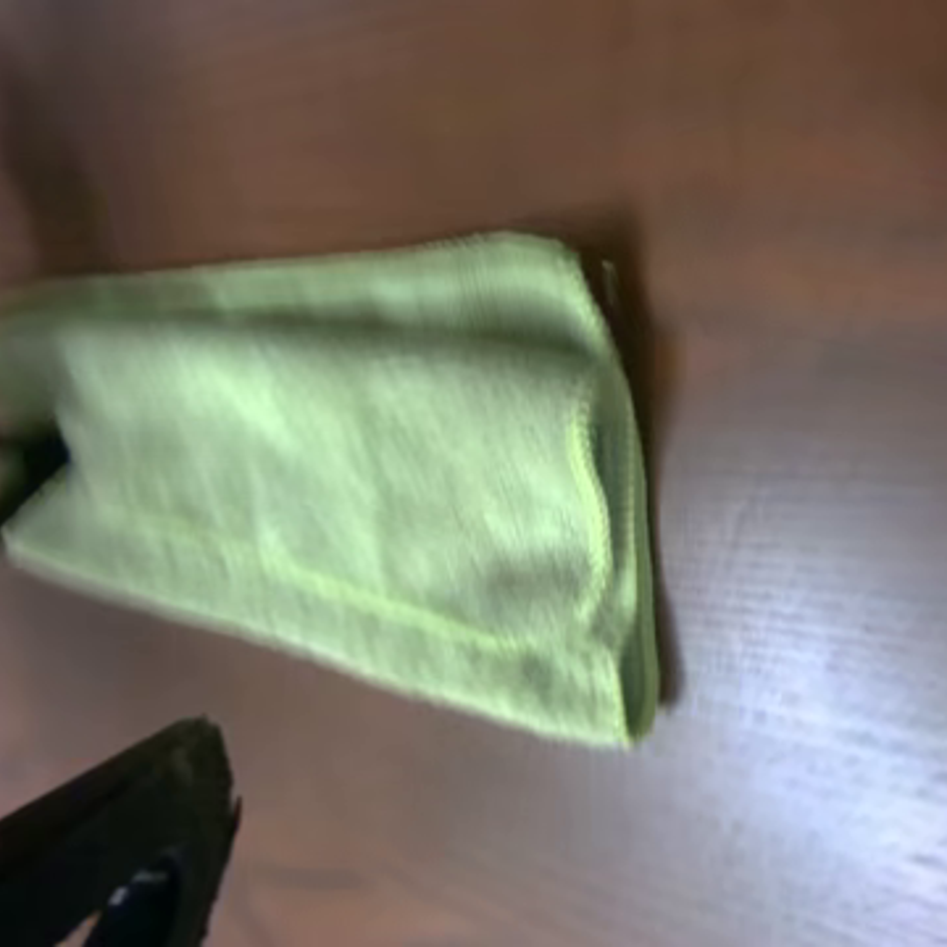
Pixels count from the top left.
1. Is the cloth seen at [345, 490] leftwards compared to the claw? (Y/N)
Y
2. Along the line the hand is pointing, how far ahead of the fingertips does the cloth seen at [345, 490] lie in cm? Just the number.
14.4
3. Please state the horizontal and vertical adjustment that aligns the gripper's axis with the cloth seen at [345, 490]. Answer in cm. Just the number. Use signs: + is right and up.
[-7.4, -3.4]
